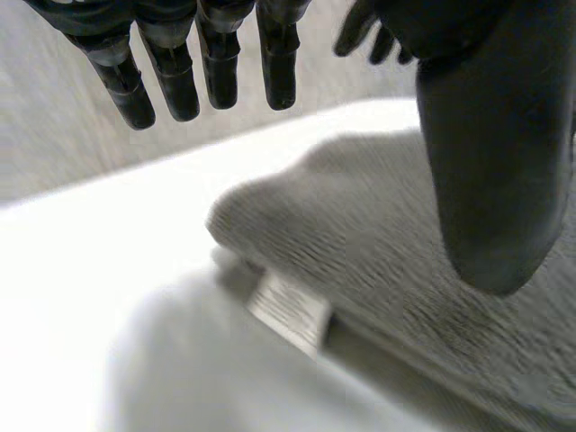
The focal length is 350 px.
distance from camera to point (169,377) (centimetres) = 22.5
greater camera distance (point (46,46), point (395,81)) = point (395,81)
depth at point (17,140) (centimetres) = 53.1
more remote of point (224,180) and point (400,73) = point (400,73)
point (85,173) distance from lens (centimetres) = 59.5
